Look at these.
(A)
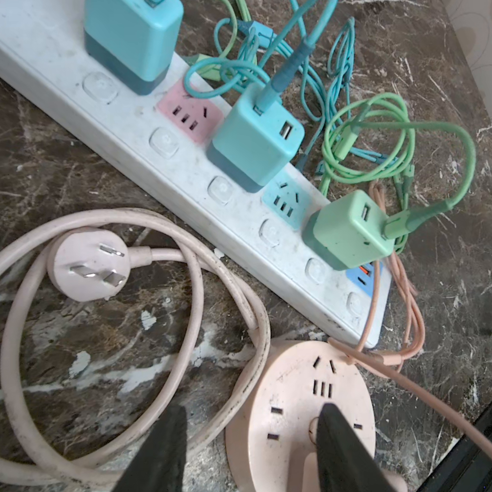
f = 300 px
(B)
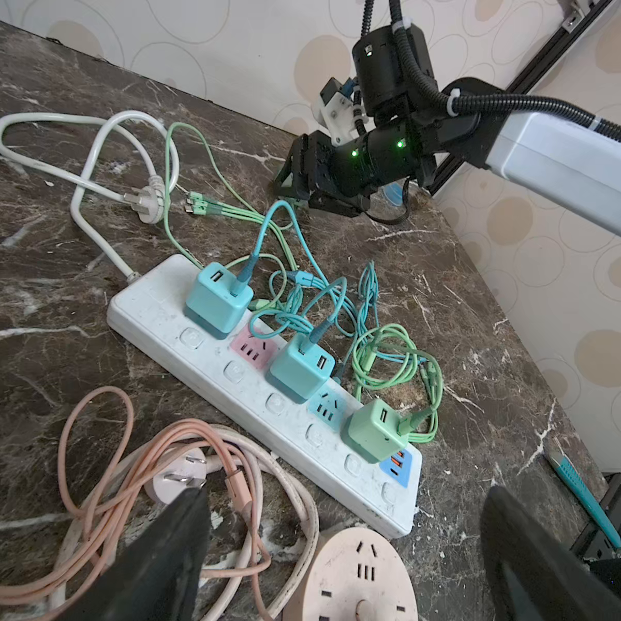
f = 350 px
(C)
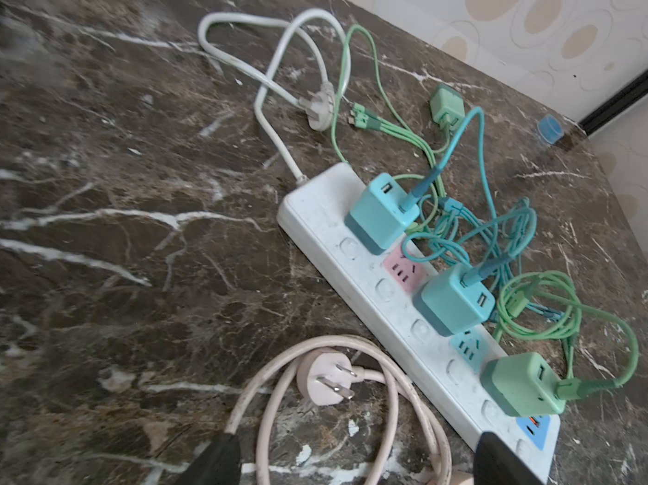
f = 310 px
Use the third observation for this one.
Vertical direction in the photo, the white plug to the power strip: up.
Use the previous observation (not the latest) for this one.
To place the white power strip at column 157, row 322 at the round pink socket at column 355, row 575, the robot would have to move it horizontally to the right in the image.
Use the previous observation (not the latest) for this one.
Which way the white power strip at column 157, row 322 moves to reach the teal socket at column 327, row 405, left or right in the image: right.
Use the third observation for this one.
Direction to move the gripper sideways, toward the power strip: right.
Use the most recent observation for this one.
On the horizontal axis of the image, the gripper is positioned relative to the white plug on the right.
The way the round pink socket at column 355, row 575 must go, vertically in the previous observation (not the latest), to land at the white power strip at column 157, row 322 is up.
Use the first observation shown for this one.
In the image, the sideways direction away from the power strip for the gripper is right.
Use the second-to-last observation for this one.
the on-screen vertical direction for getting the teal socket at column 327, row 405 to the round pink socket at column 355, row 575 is down
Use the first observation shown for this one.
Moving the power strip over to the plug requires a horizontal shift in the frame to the right.
